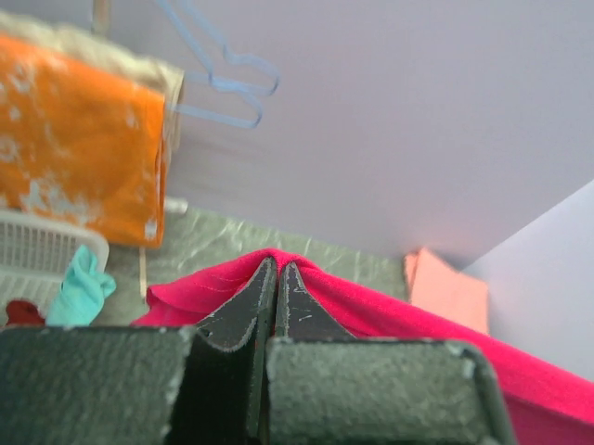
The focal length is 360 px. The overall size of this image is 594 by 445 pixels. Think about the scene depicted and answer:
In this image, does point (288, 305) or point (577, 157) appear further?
point (577, 157)

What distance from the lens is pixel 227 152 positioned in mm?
714

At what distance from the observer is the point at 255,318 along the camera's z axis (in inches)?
3.39

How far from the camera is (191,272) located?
0.715 meters

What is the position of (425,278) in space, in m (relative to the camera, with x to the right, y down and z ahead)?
(0.341, 0.141, 0.952)

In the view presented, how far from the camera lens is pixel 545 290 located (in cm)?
86.4

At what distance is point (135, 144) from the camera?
462 millimetres

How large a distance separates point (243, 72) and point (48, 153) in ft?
1.018

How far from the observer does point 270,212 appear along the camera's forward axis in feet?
2.780

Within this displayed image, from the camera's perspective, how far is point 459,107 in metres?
0.667

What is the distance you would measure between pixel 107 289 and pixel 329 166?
0.467m

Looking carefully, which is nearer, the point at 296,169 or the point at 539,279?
the point at 296,169

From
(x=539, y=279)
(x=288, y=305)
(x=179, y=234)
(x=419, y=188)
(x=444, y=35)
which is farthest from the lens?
(x=539, y=279)

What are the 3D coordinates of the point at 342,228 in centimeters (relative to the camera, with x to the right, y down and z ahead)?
(11.5, 0.9, 90.9)

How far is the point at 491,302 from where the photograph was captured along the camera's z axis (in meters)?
0.983

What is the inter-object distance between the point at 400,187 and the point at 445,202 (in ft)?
0.446

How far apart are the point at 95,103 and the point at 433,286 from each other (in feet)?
2.800
